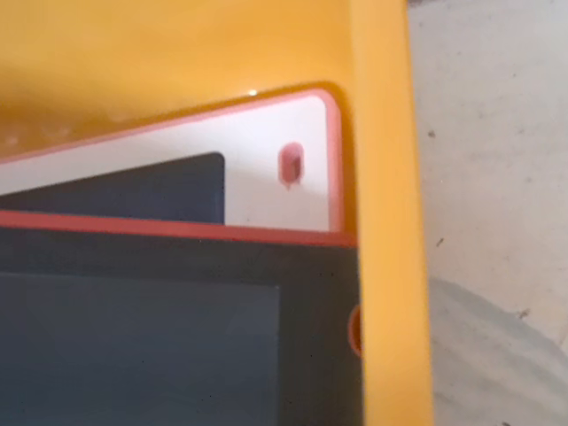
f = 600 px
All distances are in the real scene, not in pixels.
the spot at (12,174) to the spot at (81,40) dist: 40 millimeters
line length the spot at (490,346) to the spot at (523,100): 62 millimeters
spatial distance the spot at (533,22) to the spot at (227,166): 89 millimeters
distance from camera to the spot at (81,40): 170 millimeters
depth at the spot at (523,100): 154 millimeters
